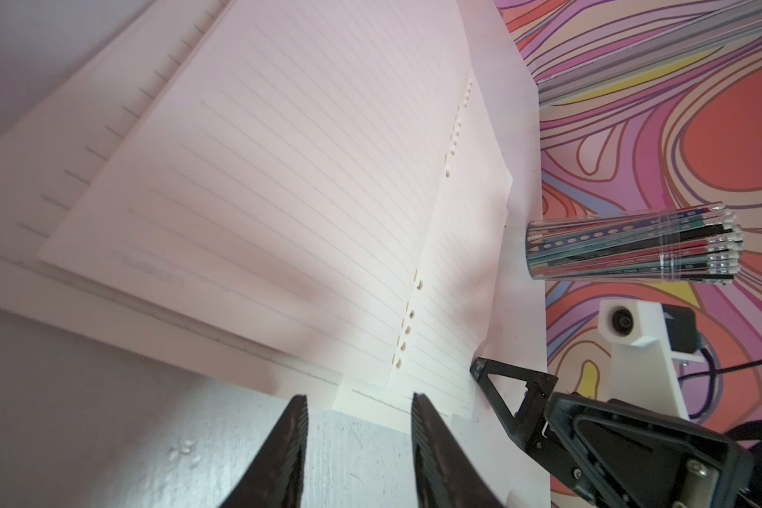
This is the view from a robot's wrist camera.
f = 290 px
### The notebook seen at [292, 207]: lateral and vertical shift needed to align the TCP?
left: 0.028 meters and up: 0.049 meters

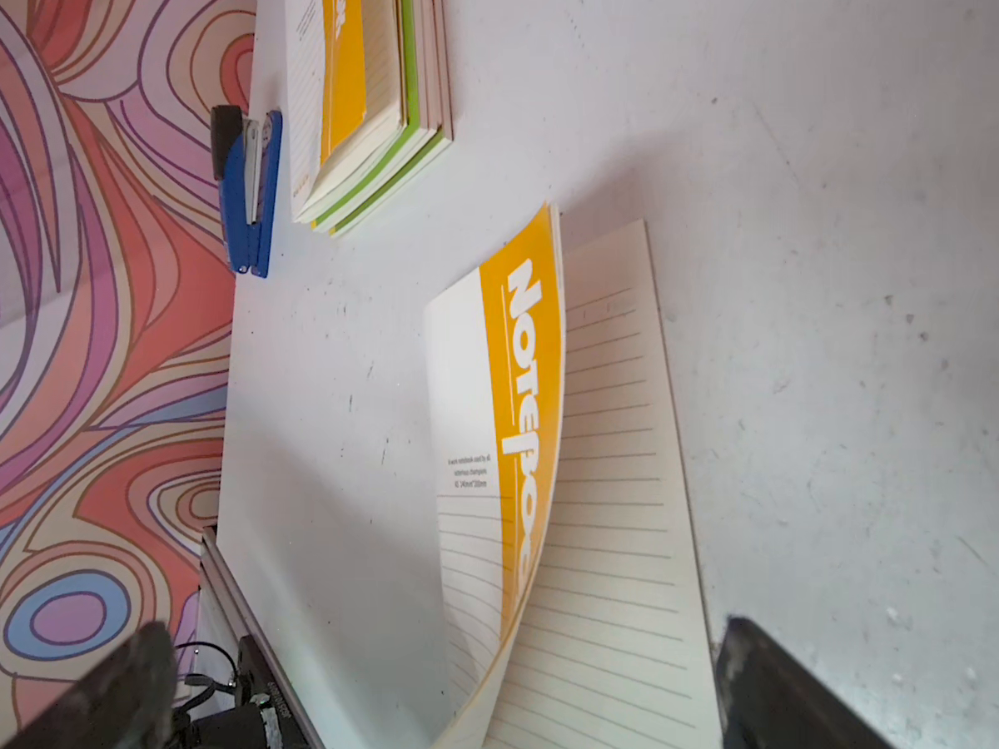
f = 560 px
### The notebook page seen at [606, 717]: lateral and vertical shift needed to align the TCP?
right: 0.057 meters and down: 0.126 meters

